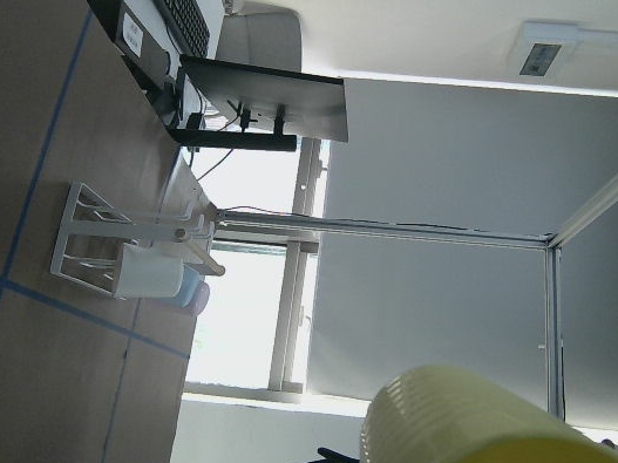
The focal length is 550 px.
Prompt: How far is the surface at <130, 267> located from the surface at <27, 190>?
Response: About 6.0 in apart.

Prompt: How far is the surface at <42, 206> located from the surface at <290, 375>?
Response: About 85.0 in apart.

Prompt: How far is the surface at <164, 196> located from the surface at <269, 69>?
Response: About 13.1 in apart.

